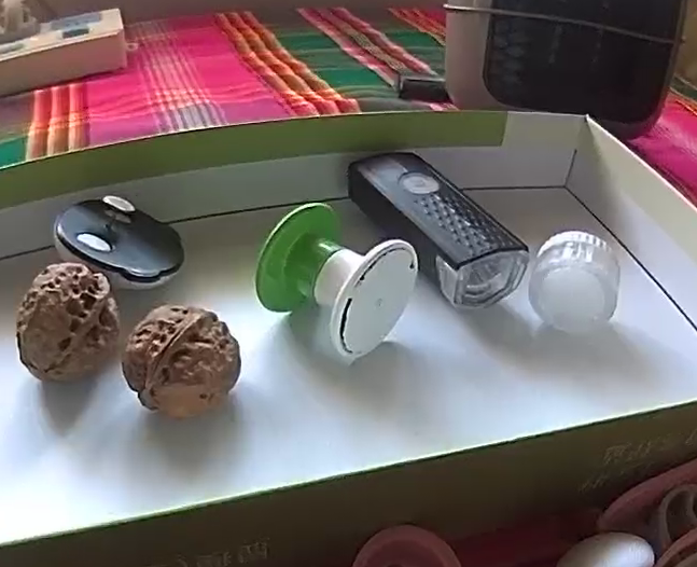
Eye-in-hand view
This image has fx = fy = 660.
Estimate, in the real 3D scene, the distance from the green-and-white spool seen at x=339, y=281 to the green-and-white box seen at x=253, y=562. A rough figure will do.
roughly 3 inches
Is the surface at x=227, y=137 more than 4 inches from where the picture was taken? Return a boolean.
true
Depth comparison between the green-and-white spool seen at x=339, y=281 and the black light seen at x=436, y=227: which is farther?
the black light
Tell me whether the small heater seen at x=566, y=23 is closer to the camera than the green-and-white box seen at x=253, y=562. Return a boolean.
false
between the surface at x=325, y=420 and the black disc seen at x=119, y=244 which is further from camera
the black disc seen at x=119, y=244
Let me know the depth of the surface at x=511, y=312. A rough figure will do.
roughly 8 inches
